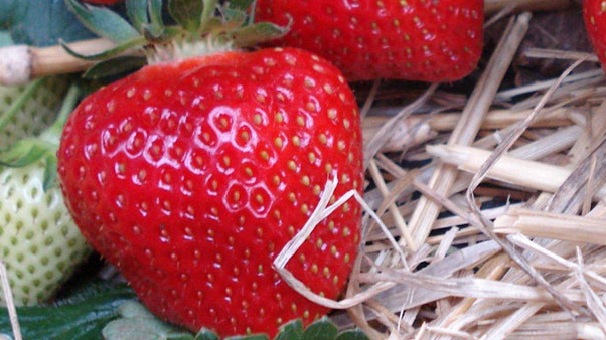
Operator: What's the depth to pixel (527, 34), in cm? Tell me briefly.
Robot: Somewhere near 19.7 centimetres.
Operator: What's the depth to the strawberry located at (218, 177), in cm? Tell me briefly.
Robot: Somewhere near 16.0 centimetres.
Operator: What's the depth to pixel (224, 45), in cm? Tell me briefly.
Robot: Somewhere near 17.7 centimetres.
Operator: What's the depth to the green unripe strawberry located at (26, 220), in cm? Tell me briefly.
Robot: Somewhere near 17.9 centimetres.
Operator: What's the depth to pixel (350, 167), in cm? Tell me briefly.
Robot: Somewhere near 16.8 centimetres.
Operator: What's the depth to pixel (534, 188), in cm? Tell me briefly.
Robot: Somewhere near 17.8 centimetres.
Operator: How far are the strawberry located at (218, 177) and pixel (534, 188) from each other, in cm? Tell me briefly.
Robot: My estimate is 4.6 centimetres.
